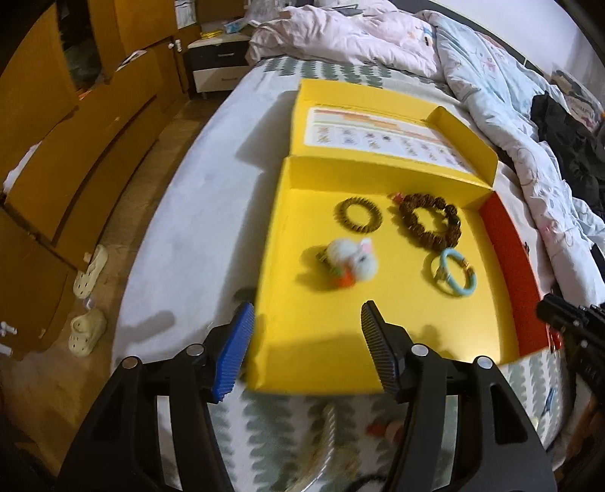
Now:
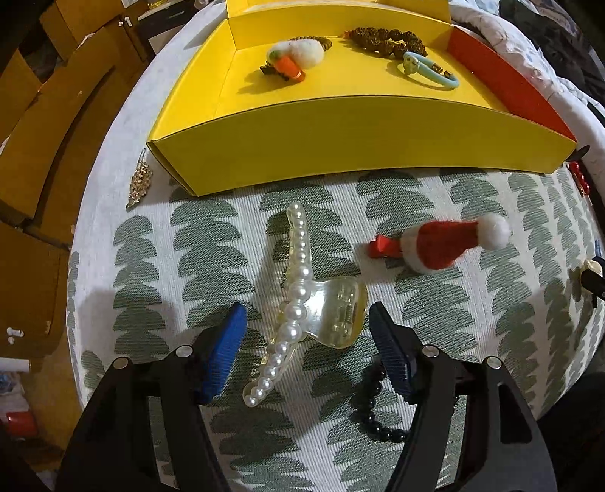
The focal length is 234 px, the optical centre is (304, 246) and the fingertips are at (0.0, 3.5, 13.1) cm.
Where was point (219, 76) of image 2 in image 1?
[277, 245]
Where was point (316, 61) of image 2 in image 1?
[368, 278]
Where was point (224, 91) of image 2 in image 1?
[282, 270]
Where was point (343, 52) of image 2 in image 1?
[390, 234]
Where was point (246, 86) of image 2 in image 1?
[302, 274]
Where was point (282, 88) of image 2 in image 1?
[335, 292]
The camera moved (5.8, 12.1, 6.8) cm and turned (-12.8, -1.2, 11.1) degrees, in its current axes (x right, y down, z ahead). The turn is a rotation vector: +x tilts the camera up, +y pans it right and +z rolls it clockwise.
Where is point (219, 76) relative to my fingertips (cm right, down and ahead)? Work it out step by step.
Match in image 1: (277, 245)
Lens distortion: too large to triangulate
Estimated depth ≈ 17.1 cm
Right of the camera ≈ -8.1 cm
Down from the camera ≈ -16.4 cm
From the fingertips = (right, down, depth) - fingertips = (-8.1, -16.4, 17.1) - (0.0, 3.5, 13.1) = (-8.1, -19.9, 4.0) cm
Between the fingers? no
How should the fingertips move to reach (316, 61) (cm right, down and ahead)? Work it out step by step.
Match in image 1: (368, 278)
Lens distortion: too large to triangulate
Estimated depth ≈ 14.5 cm
Right of the camera ≈ 1.0 cm
Down from the camera ≈ -15.0 cm
From the fingertips = (right, down, depth) - fingertips = (1.0, -15.0, 14.5) - (0.0, 3.5, 13.1) = (1.0, -18.5, 1.4) cm
Between the fingers? no
